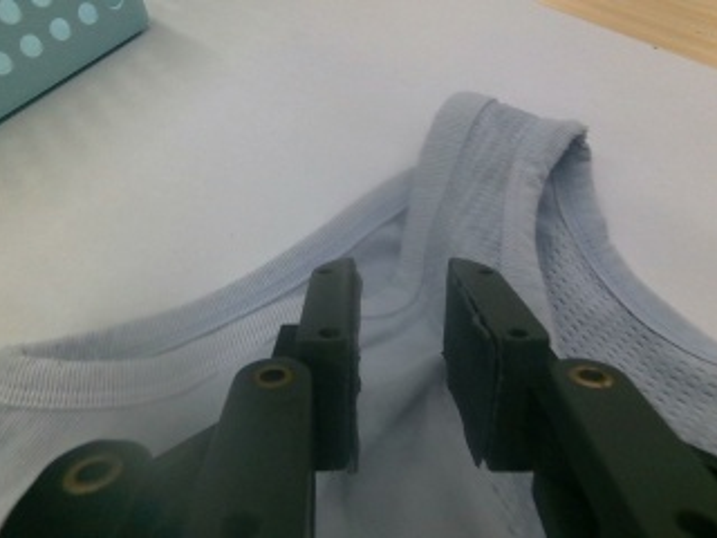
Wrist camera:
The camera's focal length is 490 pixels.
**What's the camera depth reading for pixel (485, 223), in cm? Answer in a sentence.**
From the viewpoint of this photo, pixel (485, 223) is 16.2 centimetres away.

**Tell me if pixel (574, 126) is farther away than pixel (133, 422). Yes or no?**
yes

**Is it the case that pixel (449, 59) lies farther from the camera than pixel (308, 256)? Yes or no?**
yes

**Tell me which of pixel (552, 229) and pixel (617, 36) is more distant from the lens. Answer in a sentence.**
Measured from the camera, the farther of pixel (552, 229) and pixel (617, 36) is pixel (617, 36).

